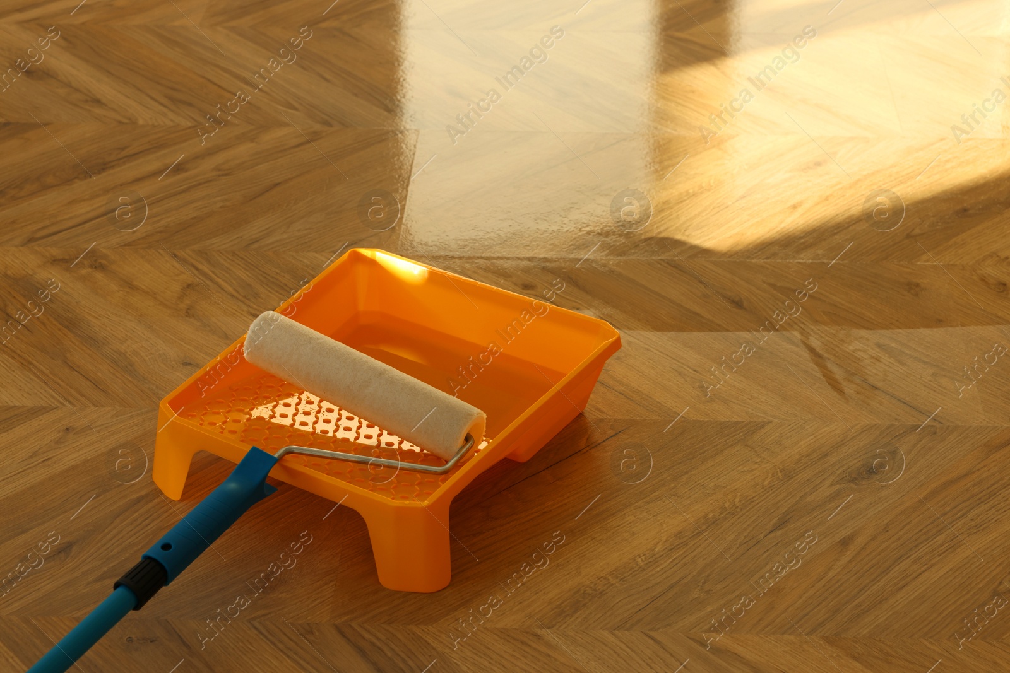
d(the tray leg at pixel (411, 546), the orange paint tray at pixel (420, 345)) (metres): 0.26
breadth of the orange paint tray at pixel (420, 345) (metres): 0.31
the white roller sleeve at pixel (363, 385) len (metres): 0.22
